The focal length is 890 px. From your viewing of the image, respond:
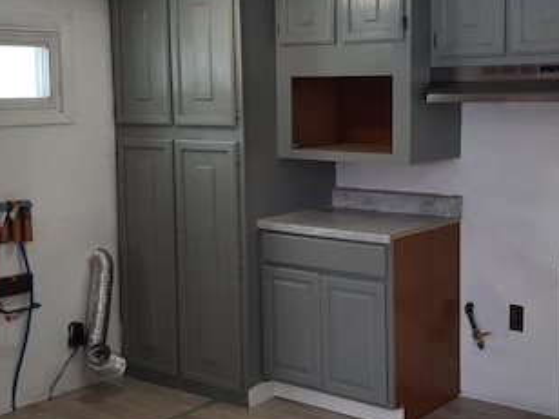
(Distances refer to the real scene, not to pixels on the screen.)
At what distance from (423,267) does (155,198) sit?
4.83 feet

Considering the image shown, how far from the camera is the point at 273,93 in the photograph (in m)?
4.44

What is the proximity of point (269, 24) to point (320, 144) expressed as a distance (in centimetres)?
70

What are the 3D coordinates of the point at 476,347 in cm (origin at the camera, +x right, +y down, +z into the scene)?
(98, 69, 442)

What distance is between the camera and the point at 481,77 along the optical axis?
13.0 feet

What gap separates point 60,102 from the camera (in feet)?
15.1

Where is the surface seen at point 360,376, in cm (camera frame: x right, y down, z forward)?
(38, 77, 414)

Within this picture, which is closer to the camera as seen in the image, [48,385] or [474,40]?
[474,40]

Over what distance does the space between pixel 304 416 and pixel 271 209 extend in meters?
1.02

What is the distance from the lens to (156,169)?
4.69m

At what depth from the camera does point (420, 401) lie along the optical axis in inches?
166

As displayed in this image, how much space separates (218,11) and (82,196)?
1239 millimetres

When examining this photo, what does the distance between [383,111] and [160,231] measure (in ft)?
4.37

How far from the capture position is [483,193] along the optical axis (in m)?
4.29

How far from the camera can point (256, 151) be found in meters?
4.39

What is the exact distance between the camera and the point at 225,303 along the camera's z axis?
4.48m

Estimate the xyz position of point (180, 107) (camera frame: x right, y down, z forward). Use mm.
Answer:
(-496, -514, 4524)

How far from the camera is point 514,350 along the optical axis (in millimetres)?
4290

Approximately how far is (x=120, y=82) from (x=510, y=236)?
2.19 meters
